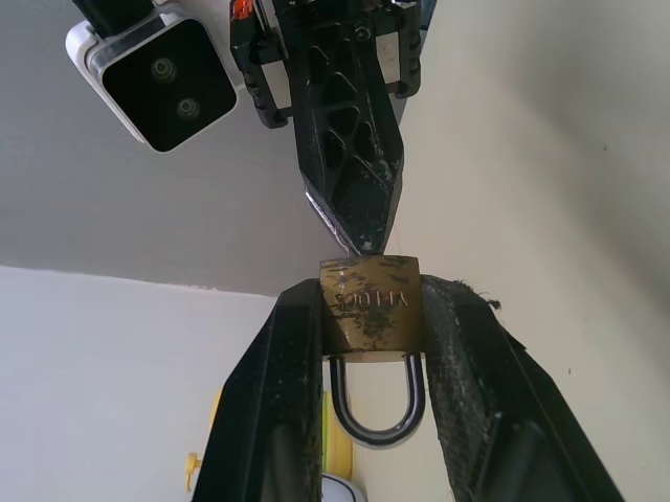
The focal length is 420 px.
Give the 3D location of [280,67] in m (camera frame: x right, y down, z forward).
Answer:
(-0.018, -0.059, 0.130)

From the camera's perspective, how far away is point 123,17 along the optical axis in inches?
5.17

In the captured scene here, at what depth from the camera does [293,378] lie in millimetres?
64

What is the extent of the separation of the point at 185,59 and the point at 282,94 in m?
0.04

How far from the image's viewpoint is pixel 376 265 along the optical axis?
0.10 metres

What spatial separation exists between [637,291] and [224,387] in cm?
17.5

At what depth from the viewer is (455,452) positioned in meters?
0.07

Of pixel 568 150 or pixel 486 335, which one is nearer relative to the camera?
pixel 486 335

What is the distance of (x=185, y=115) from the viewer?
0.16 meters

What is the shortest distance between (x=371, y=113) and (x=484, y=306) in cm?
6.2

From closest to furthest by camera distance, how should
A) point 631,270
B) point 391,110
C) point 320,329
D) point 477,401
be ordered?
point 477,401, point 320,329, point 391,110, point 631,270

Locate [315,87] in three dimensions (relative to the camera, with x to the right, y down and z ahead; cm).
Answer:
(-0.6, -4.6, 11.5)

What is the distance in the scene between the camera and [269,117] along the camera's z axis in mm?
151

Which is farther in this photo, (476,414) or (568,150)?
(568,150)

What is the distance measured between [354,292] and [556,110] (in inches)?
8.34

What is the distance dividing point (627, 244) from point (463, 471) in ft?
0.51

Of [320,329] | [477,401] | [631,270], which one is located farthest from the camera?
[631,270]

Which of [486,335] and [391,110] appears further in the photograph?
[391,110]

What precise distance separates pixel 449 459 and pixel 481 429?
0.063 ft

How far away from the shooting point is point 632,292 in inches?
6.72

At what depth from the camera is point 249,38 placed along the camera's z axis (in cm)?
12.6

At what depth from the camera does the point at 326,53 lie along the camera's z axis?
0.12 meters

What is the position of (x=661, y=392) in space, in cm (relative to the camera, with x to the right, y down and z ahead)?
(12.2, 5.3, 15.2)
